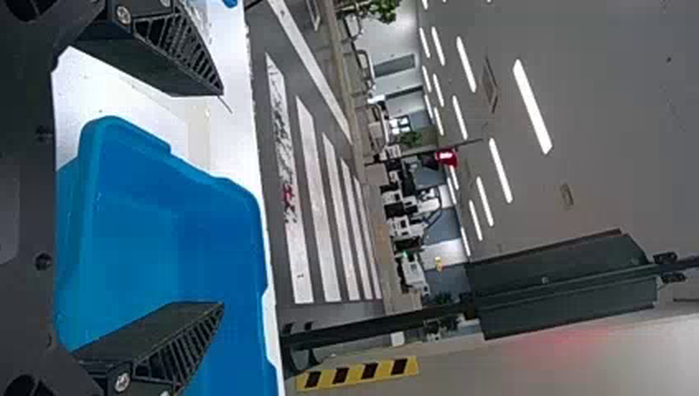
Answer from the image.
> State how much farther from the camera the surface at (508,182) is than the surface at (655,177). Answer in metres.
3.72
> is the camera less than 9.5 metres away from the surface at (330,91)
Yes.
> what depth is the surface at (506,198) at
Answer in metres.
6.57
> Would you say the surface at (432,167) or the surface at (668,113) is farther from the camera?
surface at (432,167)
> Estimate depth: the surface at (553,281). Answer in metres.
1.49
